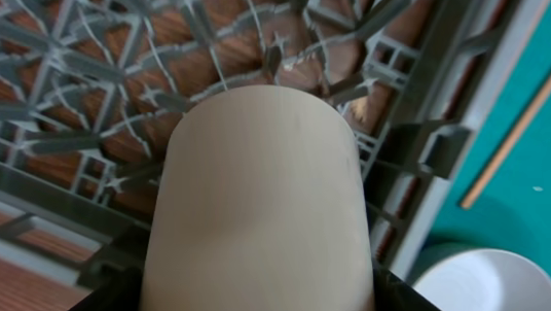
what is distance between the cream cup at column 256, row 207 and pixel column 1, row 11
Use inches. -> 10.9
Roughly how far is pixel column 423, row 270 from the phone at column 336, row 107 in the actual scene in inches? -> no phone in view
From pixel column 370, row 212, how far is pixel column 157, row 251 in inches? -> 7.3
